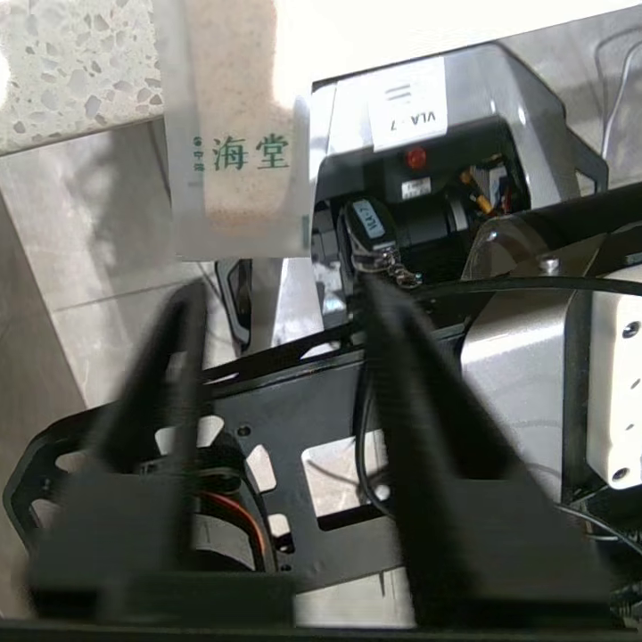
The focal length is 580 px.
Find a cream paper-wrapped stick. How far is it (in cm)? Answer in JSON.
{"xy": [233, 41], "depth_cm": 14.3}
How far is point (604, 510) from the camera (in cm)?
33.8
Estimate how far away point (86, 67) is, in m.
0.143
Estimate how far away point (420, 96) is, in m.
0.757
